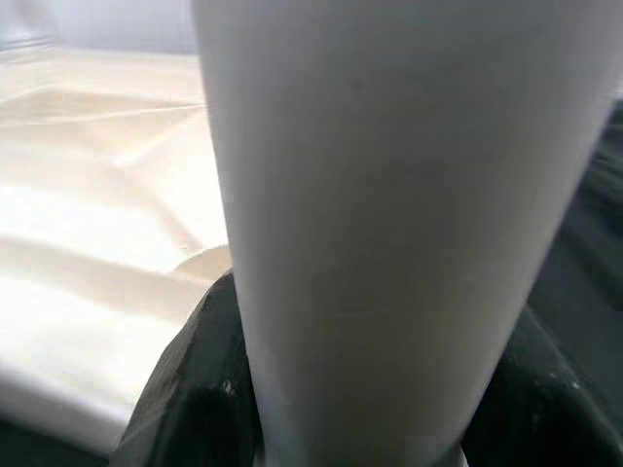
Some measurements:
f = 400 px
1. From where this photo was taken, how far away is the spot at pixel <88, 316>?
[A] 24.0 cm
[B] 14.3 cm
B
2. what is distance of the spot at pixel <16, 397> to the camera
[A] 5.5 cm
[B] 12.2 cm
B
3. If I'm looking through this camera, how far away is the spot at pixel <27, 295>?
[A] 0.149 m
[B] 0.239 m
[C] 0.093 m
A
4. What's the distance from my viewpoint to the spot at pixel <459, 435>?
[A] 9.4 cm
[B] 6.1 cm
B
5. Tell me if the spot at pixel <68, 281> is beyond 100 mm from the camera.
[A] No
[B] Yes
B
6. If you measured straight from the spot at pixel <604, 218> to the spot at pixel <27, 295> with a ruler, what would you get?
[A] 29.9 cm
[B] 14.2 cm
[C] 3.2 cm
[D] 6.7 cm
A
